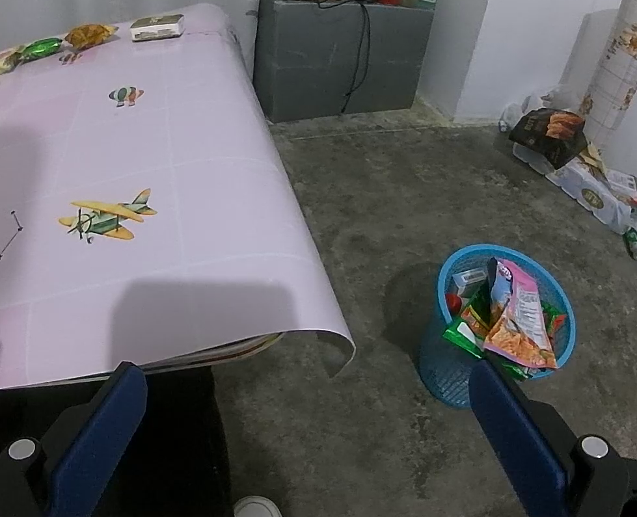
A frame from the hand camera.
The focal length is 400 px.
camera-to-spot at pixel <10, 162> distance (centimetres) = 26.6
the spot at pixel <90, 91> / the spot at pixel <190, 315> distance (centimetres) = 32.4
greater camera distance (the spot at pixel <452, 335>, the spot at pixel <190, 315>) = spot at pixel <452, 335>
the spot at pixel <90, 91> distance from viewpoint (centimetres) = 35.7
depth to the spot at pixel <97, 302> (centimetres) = 19.1
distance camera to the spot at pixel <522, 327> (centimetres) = 53.3
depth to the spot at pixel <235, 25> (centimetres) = 105.0
